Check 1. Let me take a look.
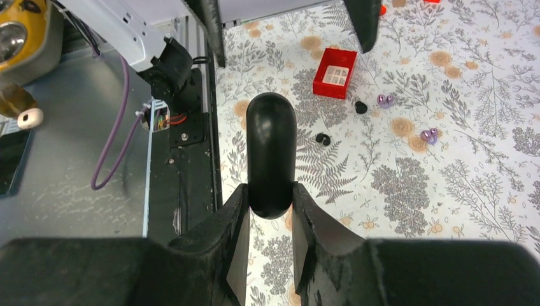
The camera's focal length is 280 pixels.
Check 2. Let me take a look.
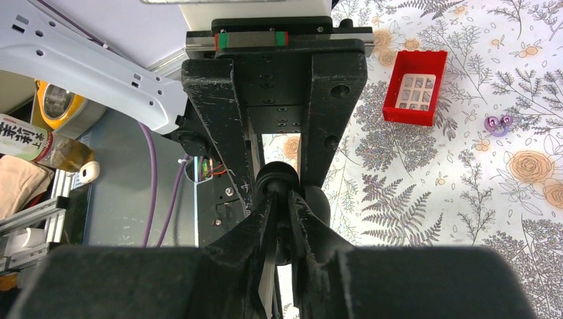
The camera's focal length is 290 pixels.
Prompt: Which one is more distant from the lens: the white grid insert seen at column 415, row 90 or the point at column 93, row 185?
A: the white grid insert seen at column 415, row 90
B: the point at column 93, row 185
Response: B: the point at column 93, row 185

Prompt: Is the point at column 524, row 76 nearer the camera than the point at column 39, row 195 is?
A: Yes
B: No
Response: A: Yes

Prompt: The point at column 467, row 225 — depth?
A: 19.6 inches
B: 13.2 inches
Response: B: 13.2 inches

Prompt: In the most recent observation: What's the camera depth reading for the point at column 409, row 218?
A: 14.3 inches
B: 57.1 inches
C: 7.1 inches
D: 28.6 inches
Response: A: 14.3 inches

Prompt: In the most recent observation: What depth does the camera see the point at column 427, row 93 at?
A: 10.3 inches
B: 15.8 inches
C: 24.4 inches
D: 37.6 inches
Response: B: 15.8 inches

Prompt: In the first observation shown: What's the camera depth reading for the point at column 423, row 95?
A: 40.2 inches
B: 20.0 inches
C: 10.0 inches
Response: B: 20.0 inches

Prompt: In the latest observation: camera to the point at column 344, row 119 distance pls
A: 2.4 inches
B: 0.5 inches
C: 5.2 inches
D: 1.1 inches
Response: C: 5.2 inches

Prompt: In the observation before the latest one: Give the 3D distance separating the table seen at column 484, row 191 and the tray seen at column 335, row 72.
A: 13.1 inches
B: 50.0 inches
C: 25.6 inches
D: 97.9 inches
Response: A: 13.1 inches

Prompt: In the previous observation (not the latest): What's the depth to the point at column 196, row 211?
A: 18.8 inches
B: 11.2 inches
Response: A: 18.8 inches

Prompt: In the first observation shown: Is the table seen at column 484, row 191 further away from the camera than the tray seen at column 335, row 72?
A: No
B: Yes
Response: A: No

